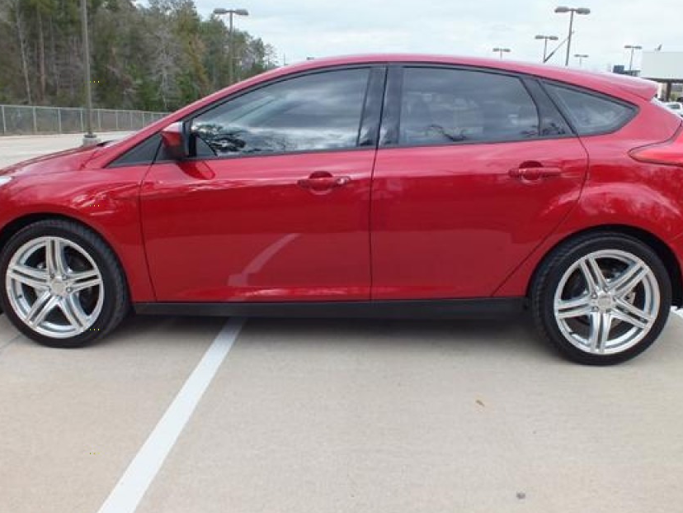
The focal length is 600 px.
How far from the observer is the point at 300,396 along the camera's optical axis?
3093mm

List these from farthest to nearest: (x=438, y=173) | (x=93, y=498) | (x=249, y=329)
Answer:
(x=249, y=329)
(x=438, y=173)
(x=93, y=498)

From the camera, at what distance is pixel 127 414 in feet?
9.60

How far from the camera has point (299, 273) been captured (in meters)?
3.41

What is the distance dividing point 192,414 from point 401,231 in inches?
56.1

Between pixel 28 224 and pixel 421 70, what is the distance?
2.47 m

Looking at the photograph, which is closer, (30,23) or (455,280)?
(455,280)

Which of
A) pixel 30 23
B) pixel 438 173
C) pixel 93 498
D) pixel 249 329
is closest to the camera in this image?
pixel 93 498

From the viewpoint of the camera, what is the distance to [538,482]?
2434 mm

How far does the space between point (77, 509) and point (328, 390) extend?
4.23ft

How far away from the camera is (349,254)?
3349mm

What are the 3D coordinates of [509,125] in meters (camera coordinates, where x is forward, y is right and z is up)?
(3.33, 0.94, 0.74)

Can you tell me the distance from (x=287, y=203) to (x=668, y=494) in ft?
7.19

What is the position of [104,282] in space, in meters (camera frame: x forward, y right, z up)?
(3.51, -1.38, -0.15)

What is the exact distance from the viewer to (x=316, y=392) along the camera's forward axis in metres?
3.13

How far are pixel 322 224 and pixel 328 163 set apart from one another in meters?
0.33

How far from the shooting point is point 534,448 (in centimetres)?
266

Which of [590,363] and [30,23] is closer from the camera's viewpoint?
[590,363]

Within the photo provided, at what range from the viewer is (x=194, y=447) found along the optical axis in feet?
8.73

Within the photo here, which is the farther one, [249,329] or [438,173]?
[249,329]

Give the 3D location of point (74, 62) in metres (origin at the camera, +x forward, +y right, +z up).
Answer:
(56.44, -25.28, 18.38)

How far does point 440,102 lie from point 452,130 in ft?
0.60

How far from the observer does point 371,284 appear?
3.41 metres
